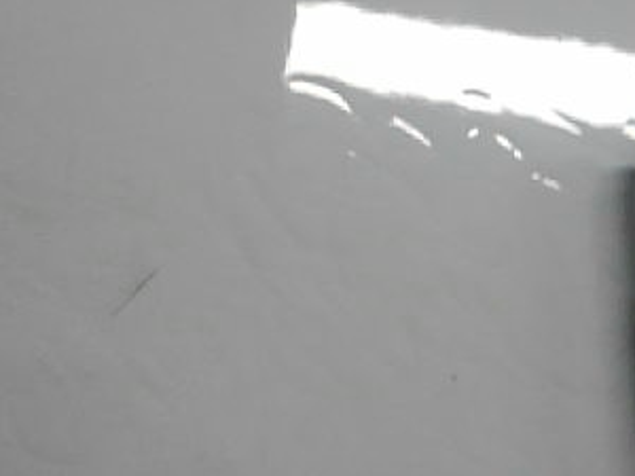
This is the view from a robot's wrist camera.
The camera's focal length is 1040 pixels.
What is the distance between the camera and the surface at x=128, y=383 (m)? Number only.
0.290
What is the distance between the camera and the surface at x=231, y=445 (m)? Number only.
0.290
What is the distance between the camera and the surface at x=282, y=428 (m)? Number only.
0.293
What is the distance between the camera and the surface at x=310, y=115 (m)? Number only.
0.317
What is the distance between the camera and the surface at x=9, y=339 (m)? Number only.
0.289
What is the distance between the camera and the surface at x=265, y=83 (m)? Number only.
0.318
